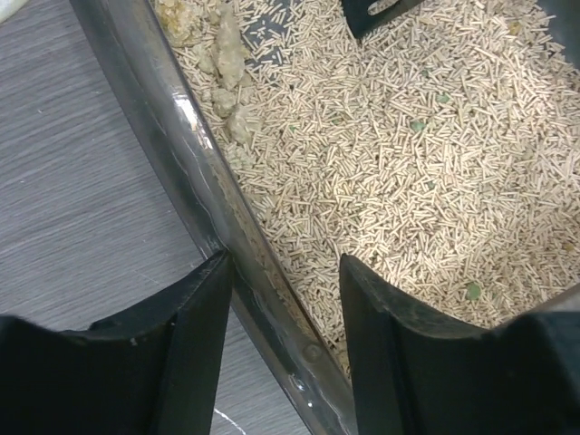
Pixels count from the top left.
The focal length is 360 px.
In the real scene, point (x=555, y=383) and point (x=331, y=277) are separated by 15.8 cm, point to point.
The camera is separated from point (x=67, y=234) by 20.9 cm.
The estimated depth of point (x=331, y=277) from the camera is 19.1 cm.
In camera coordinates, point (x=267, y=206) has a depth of 19.2 cm.
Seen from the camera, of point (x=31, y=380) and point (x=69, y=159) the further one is point (x=69, y=159).
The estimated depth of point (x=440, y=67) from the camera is 19.8 cm.
